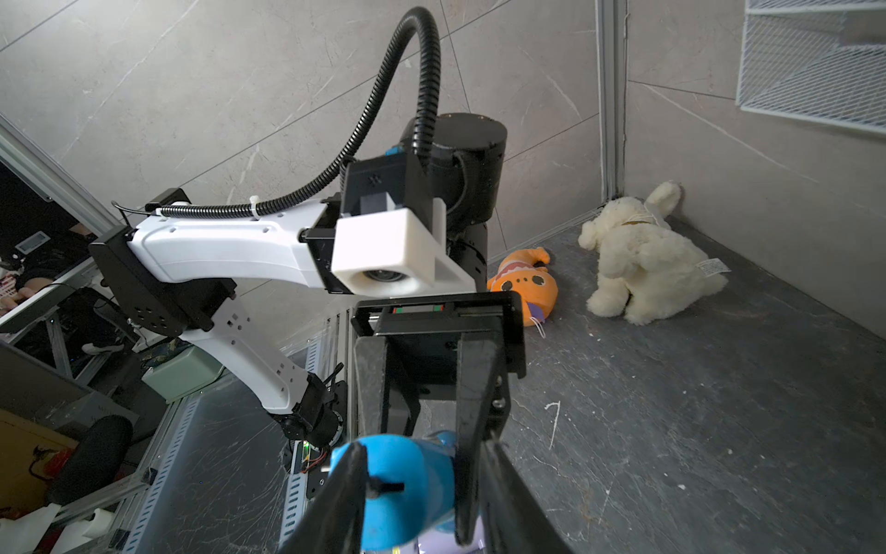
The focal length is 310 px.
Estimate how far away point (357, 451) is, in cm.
8.9
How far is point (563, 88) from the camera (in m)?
0.63
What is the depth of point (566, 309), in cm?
57.3
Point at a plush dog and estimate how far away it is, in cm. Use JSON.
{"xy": [653, 268], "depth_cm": 45.0}
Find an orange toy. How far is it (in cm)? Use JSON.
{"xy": [521, 278], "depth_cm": 54.5}
